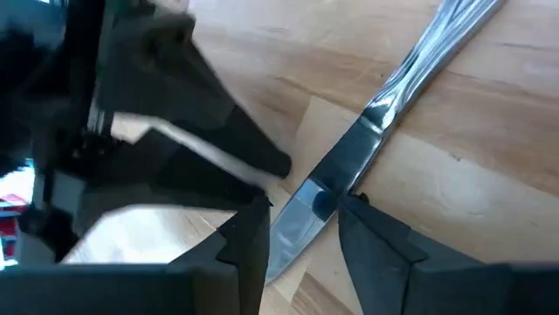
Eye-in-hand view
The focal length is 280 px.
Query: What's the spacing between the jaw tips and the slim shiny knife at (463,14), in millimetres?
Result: approx 81 millimetres
